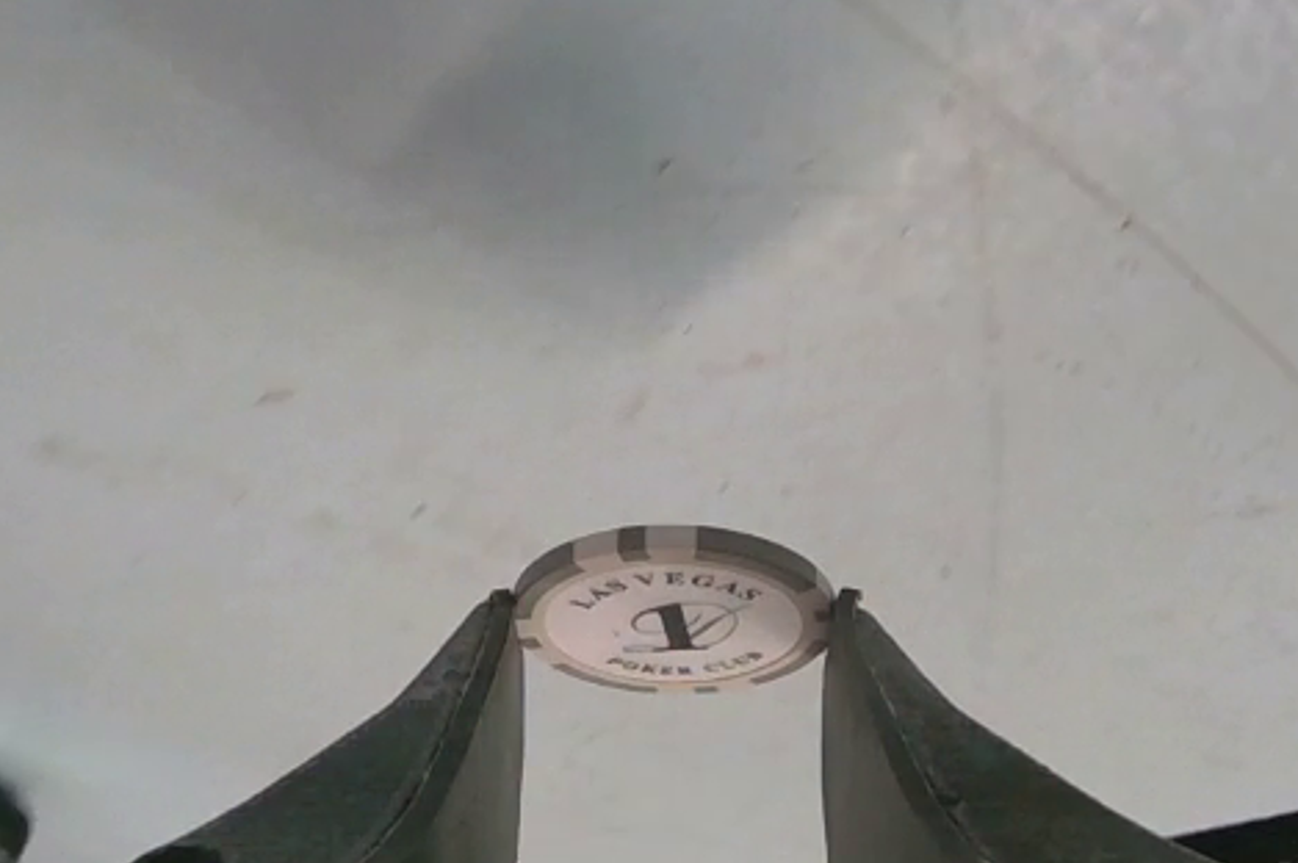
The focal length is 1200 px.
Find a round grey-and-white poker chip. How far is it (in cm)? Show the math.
Position in the image: (660, 609)
Opposite edges: (516, 608), (828, 608)
Span in the image = 828 - 516 = 312 px
Real span ≈ 3.7 cm
Depth = focal length · real span / span in the image = 1200 · 3.7 / 312 = 14.2 cm
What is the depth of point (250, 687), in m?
0.309
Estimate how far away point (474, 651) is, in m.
0.123
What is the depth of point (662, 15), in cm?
13.5
